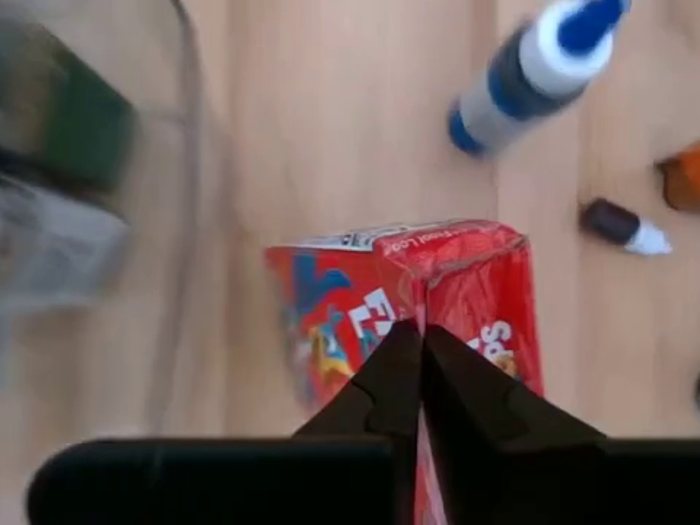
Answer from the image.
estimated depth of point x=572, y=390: 248 mm
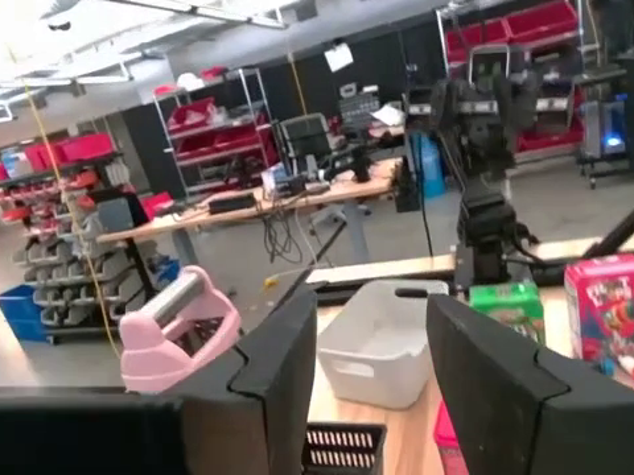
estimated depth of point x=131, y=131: 5160 mm
